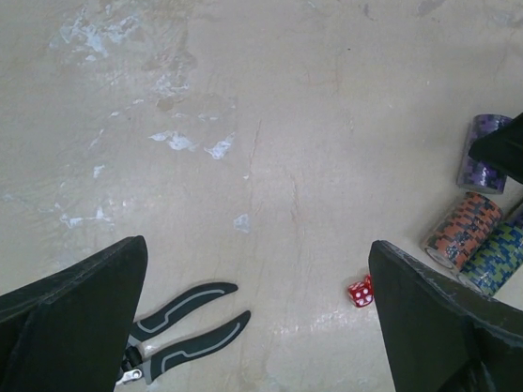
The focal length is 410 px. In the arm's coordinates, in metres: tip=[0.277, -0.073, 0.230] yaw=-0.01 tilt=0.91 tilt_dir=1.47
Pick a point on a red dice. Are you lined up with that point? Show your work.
Red dice: pixel (359, 290)
Spot straight below the gripper: (238, 221)
Offset right in the image ≈ 0.111 m
Offset up in the image ≈ -0.063 m
Image right, in the arm's axes = (cos(yaw), sin(yaw)) = (cos(-0.01), sin(-0.01)) = (1.000, -0.010)
Image up, in the arm's axes = (-sin(yaw), cos(yaw)) = (0.010, 1.000)
Move = offset right · image right + offset up · image up = 0.111 · (1.000, -0.010) + (-0.063) · (0.010, 1.000) = (0.110, -0.064) m
New position = tip + move = (0.277, -0.073) + (0.110, -0.064) = (0.387, -0.137) m
Distance to move = √(0.110² + (-0.064)²) = 0.127 m
Lined up (within 0.02 m)? 0.127 ≥ 0.02, so no
